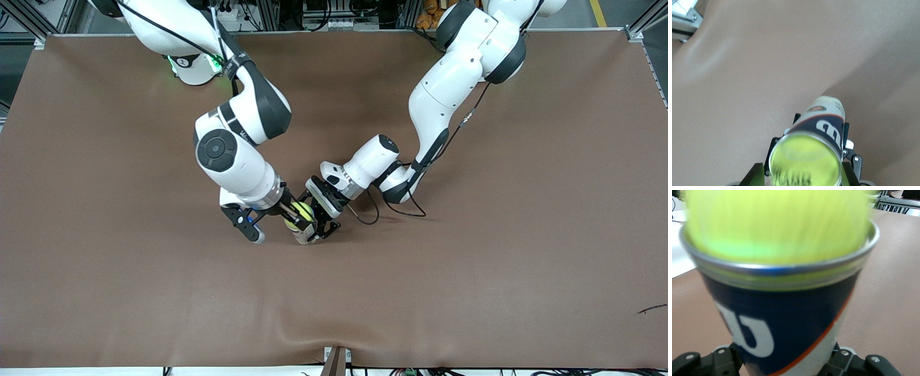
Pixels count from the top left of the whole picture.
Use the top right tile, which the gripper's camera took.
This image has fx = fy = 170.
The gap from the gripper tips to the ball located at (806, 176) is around 3.6cm.
